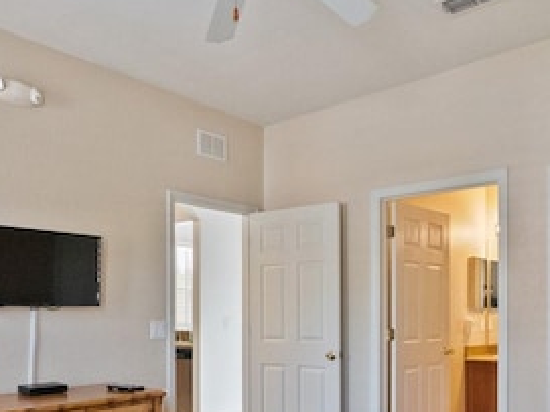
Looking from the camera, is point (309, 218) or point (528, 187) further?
point (309, 218)

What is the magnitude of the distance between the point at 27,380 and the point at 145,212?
1.33 meters

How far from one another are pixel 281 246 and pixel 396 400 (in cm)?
143

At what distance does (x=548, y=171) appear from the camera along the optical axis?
345 cm

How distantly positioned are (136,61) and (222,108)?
3.11ft

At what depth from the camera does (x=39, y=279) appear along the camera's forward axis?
321 centimetres

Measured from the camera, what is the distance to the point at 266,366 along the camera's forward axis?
4.39 meters

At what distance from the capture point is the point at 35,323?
3199 millimetres

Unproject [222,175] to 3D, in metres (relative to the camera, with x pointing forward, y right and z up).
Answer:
(4.54, -0.41, 0.20)

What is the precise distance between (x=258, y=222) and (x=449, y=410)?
2233 millimetres

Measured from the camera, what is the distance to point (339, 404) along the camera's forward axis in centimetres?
392

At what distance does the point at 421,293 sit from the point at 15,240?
9.29 feet

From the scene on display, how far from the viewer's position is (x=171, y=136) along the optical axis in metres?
4.19

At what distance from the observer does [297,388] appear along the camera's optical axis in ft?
13.7

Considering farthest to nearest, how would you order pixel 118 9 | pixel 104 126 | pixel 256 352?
pixel 256 352 > pixel 104 126 > pixel 118 9

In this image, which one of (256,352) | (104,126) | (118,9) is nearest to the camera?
(118,9)

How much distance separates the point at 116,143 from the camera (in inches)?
151

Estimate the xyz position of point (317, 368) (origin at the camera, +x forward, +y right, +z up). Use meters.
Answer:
(4.07, 0.31, -1.18)

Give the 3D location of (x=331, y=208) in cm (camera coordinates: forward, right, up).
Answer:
(423, 40, -4)

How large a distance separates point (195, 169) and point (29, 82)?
130 cm

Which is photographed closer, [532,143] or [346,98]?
[532,143]

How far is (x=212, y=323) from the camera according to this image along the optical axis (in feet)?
18.8

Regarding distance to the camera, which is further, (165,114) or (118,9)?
(165,114)
